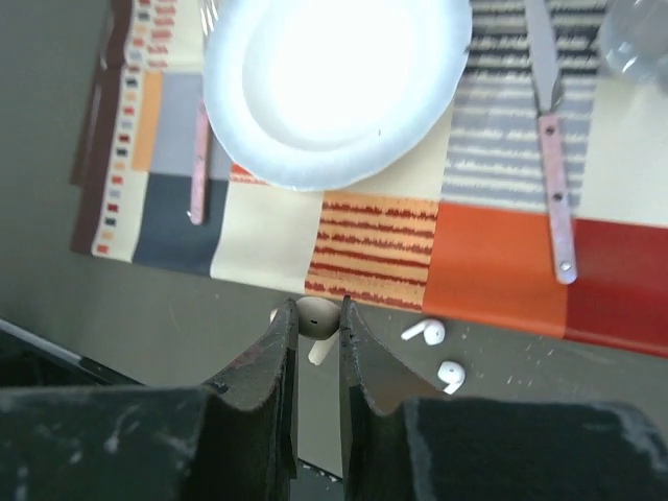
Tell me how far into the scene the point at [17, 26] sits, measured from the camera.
Maybe 0.468 meters.
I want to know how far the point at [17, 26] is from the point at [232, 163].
About 0.346 meters, straight-line.
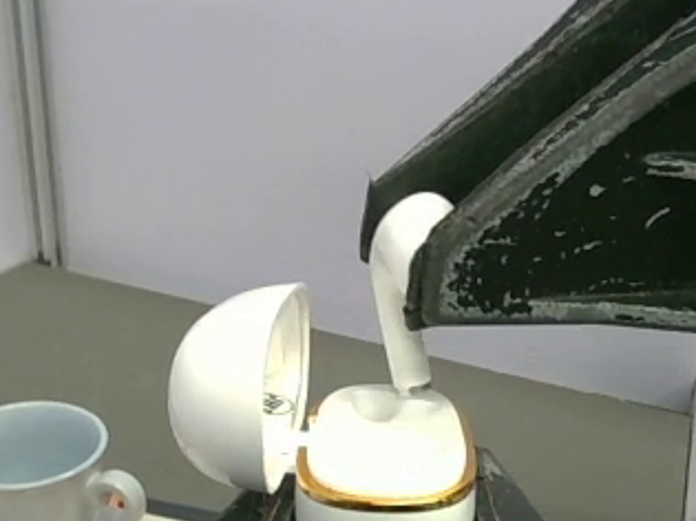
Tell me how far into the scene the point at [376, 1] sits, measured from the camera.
Maybe 0.797 meters.
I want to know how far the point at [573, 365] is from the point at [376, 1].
About 0.383 meters, straight-line.
